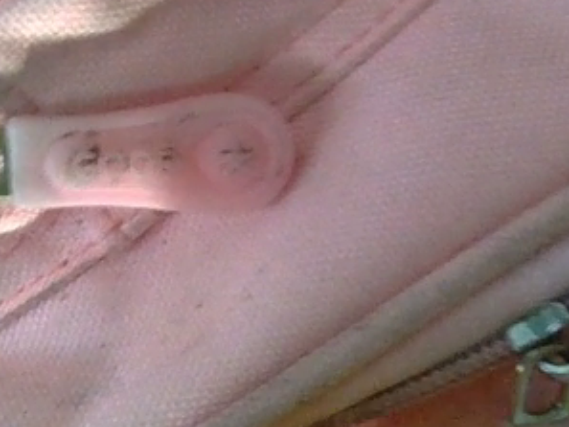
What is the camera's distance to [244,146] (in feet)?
0.29

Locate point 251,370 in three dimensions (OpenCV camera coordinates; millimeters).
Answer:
(-3, 17, 84)

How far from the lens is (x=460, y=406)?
91 millimetres

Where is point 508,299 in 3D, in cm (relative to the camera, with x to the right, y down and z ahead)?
(2.5, 1.0, 8.3)

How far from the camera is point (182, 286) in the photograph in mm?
90

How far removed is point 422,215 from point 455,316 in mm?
12

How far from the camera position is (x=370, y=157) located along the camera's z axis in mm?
87

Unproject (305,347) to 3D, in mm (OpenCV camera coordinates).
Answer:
(2, 15, 83)

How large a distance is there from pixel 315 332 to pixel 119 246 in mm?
27

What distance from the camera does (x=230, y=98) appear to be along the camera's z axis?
8.8cm

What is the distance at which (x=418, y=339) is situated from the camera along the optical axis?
0.08 m

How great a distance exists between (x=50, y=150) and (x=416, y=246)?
4.1cm

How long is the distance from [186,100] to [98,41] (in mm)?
12

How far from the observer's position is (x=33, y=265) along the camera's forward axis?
9.3 centimetres

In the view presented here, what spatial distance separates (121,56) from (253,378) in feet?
0.13

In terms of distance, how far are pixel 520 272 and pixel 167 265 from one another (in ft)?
0.13

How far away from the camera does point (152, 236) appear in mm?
93

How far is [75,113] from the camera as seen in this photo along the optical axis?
0.284 feet
